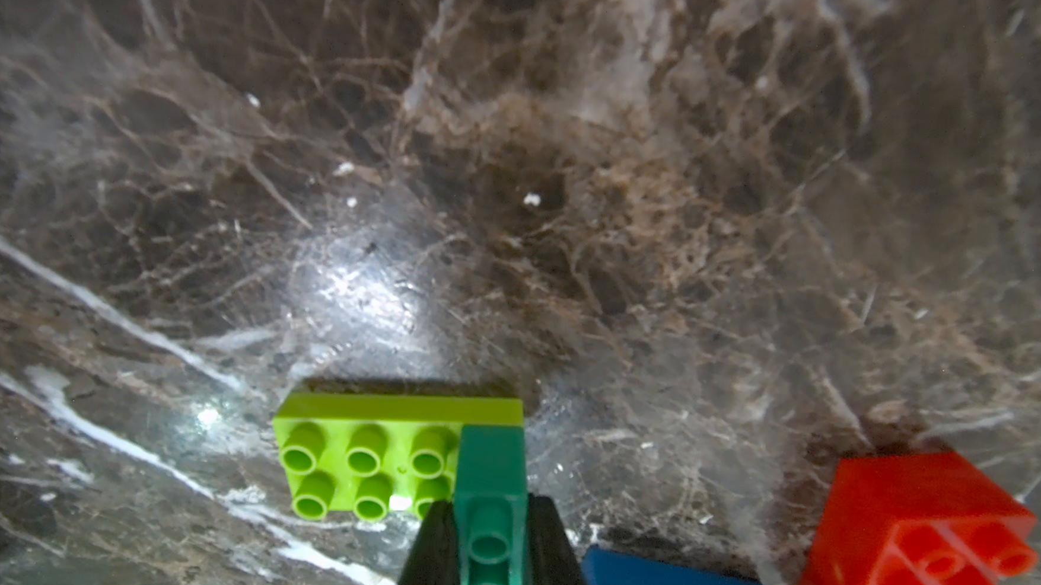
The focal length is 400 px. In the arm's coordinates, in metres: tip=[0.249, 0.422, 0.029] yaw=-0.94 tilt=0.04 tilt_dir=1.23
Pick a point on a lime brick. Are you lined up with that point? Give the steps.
Lime brick: pixel (367, 463)
Going straight down, the gripper lands at: (493, 521)
Offset right in the picture ≈ -0.033 m
Offset up in the picture ≈ 0.006 m
Picture right, in the arm's axes = (cos(yaw), sin(yaw)) = (cos(-0.94), sin(-0.94)) = (0.590, -0.808)
Picture up, in the arm's axes = (-sin(yaw), cos(yaw)) = (0.808, 0.590)
Move = offset right * picture right + offset up * picture up = -0.033 * (0.590, -0.808) + 0.006 * (0.808, 0.590) = (-0.015, 0.030) m
Goal = tip + move = (0.249, 0.422) + (-0.015, 0.030) = (0.234, 0.452) m
Distance to move = sqrt((-0.015)^2 + 0.030^2) = 0.034 m
Lined up (within 0.02 m)? 0.034 >= 0.02, so no
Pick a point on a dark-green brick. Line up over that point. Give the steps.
Dark-green brick: pixel (490, 468)
Going straight down, the gripper lands at: (493, 521)
Offset right in the picture ≈ -0.001 m
Offset up in the picture ≈ 0.016 m
Picture right, in the arm's axes = (cos(yaw), sin(yaw)) = (cos(-0.94), sin(-0.94)) = (0.590, -0.808)
Picture up, in the arm's axes = (-sin(yaw), cos(yaw)) = (0.808, 0.590)
Move = offset right * picture right + offset up * picture up = -0.001 * (0.590, -0.808) + 0.016 * (0.808, 0.590) = (0.012, 0.010) m
Goal = tip + move = (0.249, 0.422) + (0.012, 0.010) = (0.261, 0.432) m
Distance to move = sqrt(0.012^2 + 0.010^2) = 0.016 m
Lined up already (within 0.02 m)? 0.016 < 0.02, so yes
